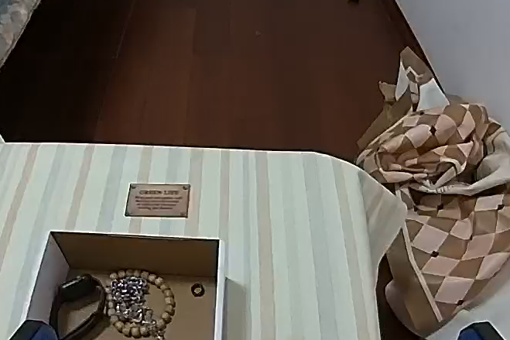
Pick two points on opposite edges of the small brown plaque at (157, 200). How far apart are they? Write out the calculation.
Real size ~ 7.5 cm
Edges: (127, 200), (189, 200)
Size in the image = 189 - 127 = 62 px
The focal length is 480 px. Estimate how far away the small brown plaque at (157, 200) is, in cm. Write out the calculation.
Depth = focal length * real size / size in the image = 480 * 7.5 / 62 = 58.1 cm
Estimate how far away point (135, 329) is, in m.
0.451
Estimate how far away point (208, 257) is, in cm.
47.3
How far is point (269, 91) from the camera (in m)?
1.395
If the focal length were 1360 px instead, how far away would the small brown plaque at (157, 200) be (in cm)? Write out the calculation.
Depth = focal length * real size / size in the image = 1360 * 7.5 / 62 = 164.5 cm
